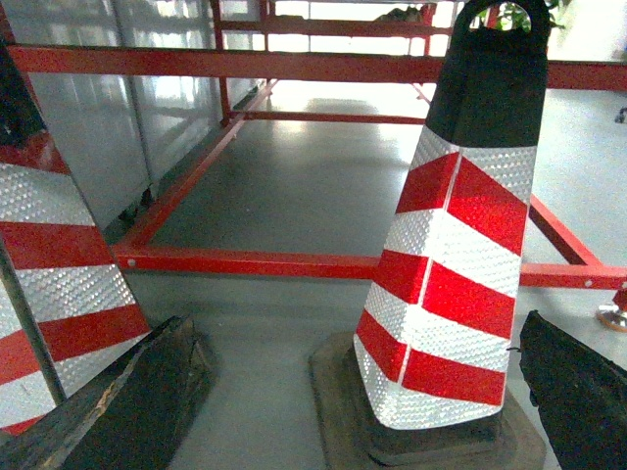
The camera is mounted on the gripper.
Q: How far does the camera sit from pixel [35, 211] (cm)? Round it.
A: About 45 cm.
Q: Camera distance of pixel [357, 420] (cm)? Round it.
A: Pixel [357, 420] sits about 67 cm away.
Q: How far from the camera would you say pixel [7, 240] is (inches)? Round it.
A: 17 in, roughly.
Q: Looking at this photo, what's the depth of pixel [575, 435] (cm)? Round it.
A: 8 cm, roughly.
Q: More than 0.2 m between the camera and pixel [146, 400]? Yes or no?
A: no
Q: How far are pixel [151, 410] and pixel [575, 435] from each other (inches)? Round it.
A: 3 in
